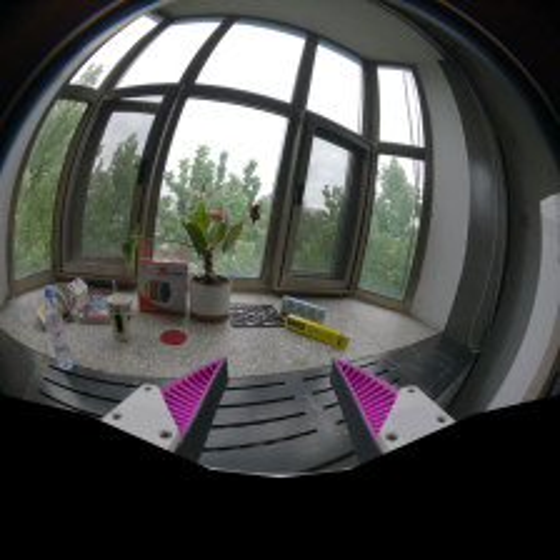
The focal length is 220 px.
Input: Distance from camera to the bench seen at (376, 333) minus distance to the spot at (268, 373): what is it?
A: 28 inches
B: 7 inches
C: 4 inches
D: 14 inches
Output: D: 14 inches
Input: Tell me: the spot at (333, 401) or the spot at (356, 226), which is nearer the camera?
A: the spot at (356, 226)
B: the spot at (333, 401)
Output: B: the spot at (333, 401)
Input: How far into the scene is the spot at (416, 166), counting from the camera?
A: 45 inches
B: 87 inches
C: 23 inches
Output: A: 45 inches
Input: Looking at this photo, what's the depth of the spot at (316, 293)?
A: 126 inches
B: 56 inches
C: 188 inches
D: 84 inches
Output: B: 56 inches
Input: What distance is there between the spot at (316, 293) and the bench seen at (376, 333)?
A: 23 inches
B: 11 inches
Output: A: 23 inches
